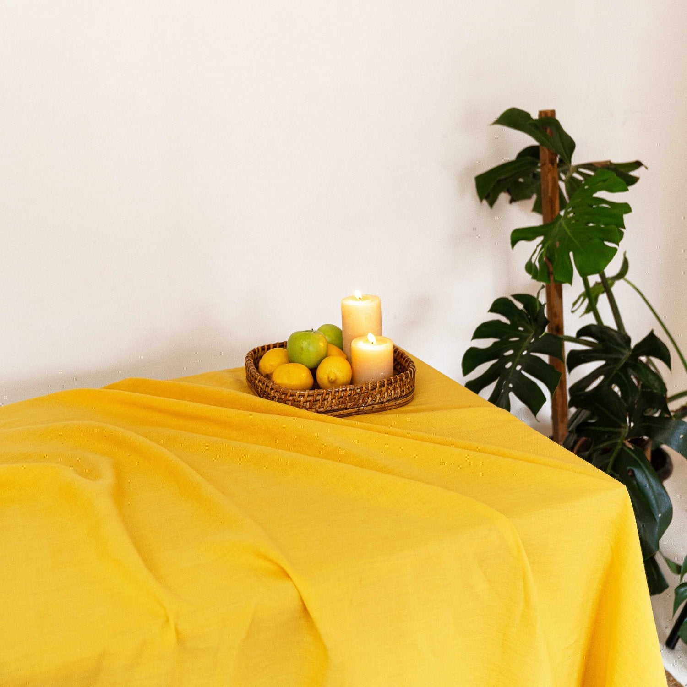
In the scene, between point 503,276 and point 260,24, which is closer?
point 260,24

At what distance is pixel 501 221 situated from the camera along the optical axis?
1.92 m

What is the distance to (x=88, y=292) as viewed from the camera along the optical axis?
5.16 ft

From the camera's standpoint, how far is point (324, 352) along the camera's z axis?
3.87 ft

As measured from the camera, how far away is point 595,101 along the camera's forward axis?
192 centimetres

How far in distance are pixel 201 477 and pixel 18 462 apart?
0.28m

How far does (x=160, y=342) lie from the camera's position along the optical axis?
65.5 inches

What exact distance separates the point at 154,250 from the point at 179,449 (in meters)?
0.70

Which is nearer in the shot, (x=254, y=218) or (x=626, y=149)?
(x=254, y=218)

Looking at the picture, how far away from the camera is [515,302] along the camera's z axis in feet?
6.57

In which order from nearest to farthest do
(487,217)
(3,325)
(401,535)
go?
(401,535)
(3,325)
(487,217)

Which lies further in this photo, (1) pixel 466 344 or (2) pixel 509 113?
(1) pixel 466 344

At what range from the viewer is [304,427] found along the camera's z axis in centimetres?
103

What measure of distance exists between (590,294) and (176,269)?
1004 millimetres

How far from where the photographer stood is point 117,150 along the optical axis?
1516 mm

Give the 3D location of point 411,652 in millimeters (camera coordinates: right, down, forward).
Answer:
(75, 343, 759)

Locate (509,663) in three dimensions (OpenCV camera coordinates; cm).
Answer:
(20, 38, 82)

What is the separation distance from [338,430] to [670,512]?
0.64 m

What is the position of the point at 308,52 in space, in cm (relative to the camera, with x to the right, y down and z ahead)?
(-8, -68, 161)

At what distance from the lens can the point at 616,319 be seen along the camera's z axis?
67.6 inches

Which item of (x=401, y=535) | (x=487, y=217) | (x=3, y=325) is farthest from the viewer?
(x=487, y=217)

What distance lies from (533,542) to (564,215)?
2.64 ft

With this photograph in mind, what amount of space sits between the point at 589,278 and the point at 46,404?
1.52 metres
